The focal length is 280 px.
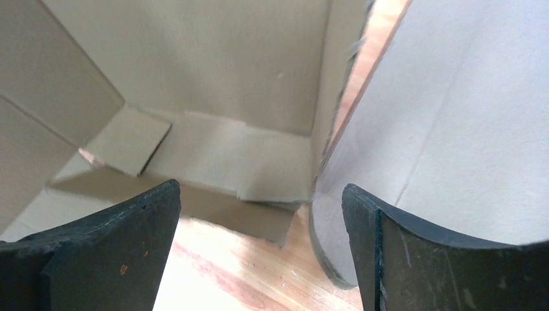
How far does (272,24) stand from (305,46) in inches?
0.90

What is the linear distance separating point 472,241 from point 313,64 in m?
0.131

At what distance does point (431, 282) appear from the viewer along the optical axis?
0.065 metres

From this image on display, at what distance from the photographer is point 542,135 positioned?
0.683 feet

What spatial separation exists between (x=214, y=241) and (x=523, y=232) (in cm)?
22.3

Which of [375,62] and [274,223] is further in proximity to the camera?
[375,62]

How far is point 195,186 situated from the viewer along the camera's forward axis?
237mm

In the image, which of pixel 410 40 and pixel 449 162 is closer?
pixel 449 162

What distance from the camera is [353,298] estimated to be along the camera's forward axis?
201 millimetres

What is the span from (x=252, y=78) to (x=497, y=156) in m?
0.193

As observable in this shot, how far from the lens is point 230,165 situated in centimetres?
23.8

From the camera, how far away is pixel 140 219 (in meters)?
0.104

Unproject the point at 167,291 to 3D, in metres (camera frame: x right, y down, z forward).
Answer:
(-0.082, 0.108, 0.216)

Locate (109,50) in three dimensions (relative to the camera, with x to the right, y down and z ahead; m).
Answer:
(-0.123, -0.079, 0.209)

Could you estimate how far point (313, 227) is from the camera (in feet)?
0.712

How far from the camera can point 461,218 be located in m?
0.195

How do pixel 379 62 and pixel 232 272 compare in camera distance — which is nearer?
pixel 232 272
